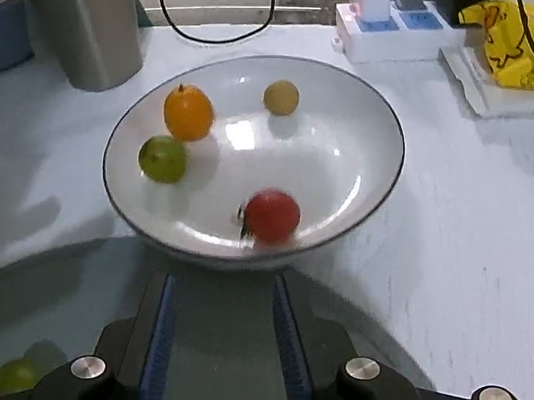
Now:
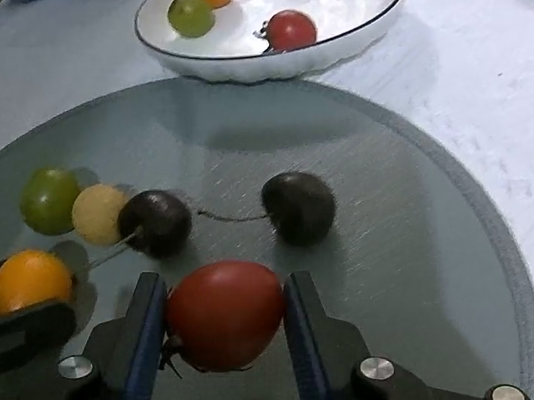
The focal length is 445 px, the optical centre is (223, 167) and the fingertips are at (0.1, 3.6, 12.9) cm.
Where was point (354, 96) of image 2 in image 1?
[334, 296]
